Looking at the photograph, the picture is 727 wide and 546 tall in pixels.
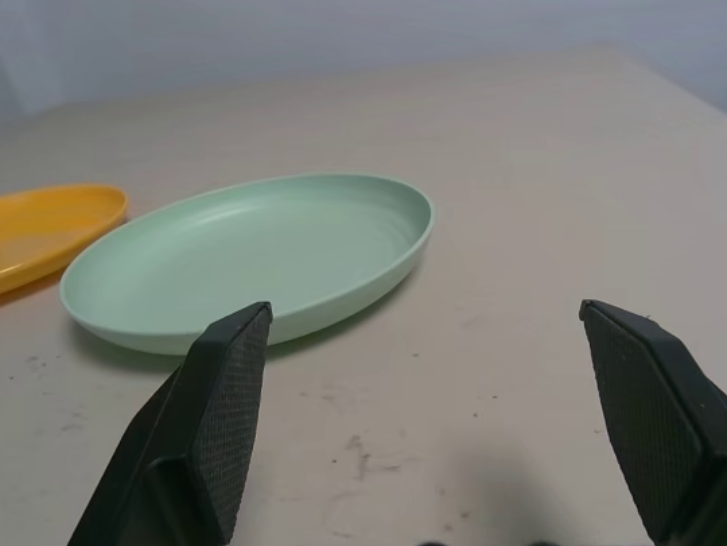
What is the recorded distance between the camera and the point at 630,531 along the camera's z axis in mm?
146

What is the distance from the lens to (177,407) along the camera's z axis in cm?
8.6

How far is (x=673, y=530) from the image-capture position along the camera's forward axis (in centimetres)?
8.2

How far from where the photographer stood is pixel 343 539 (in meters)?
0.155

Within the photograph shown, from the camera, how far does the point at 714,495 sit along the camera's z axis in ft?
0.247

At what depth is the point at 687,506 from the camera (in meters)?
0.079

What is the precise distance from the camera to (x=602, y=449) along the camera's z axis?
0.566 ft
